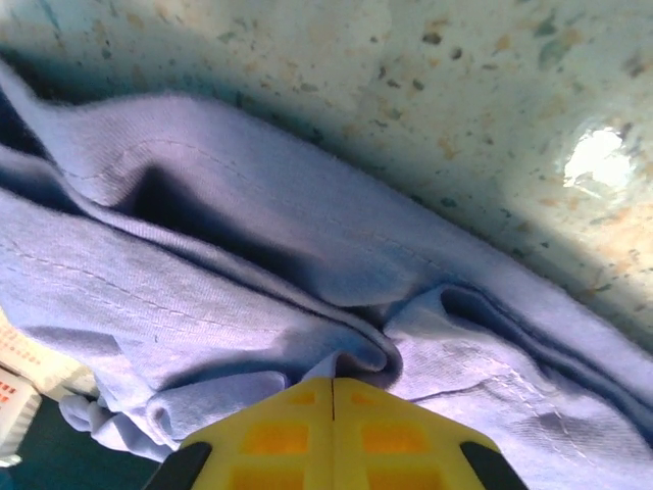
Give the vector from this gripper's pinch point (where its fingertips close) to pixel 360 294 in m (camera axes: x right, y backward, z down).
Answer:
(0.005, 0.009, -0.025)

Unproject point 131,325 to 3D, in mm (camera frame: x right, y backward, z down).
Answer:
(-47, -95, 18)

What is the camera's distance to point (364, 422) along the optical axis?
0.228 ft

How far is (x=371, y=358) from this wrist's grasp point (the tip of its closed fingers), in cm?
1.3

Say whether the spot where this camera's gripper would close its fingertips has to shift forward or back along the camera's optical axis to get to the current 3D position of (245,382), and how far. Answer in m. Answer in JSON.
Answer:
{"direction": "forward", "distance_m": 0.030}

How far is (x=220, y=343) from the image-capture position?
102 millimetres

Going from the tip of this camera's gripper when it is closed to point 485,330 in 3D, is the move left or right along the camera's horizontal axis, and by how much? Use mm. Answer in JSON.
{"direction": "right", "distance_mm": 28}

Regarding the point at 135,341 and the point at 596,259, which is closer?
the point at 596,259

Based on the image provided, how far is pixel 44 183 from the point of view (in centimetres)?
7.9

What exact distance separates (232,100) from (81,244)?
0.046 m

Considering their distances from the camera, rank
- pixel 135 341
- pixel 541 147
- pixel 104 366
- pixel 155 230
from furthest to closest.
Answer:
1. pixel 104 366
2. pixel 135 341
3. pixel 155 230
4. pixel 541 147

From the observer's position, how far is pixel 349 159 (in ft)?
0.219

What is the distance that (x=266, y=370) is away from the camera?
0.120 meters

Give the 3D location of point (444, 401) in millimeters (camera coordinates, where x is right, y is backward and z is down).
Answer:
(30, -102, 39)

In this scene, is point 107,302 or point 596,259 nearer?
point 596,259

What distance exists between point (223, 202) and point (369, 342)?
4.7cm

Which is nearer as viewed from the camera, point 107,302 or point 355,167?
point 355,167

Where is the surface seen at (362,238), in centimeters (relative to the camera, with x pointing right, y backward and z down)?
(0.6, -7.3, -0.2)

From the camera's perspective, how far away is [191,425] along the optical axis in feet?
0.428

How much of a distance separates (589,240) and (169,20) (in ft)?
0.237

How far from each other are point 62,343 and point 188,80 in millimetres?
97

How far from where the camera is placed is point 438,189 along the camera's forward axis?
6.5 cm

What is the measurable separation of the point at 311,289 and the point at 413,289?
0.023 m

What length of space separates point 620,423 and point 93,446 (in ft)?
3.139

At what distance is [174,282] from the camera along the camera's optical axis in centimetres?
8.7

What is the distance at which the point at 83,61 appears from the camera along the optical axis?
0.073m

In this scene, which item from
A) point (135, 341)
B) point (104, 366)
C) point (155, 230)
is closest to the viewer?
point (155, 230)
